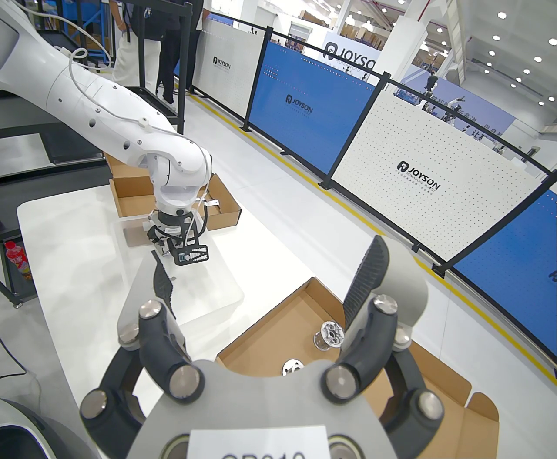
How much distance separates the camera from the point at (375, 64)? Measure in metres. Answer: 2.76
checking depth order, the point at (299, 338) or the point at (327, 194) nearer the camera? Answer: point at (299, 338)
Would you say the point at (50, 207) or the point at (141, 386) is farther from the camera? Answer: point at (50, 207)
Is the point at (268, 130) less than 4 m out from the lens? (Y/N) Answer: Y.
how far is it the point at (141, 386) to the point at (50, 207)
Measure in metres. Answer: 0.53
